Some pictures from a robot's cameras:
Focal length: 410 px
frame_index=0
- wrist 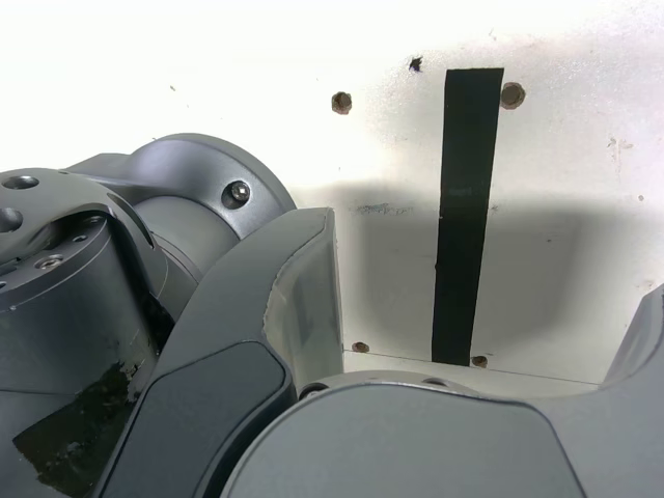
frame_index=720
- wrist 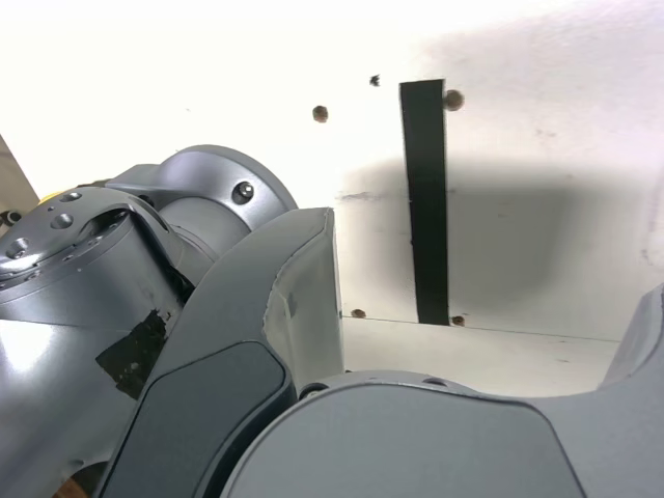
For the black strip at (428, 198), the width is 1.9 cm.
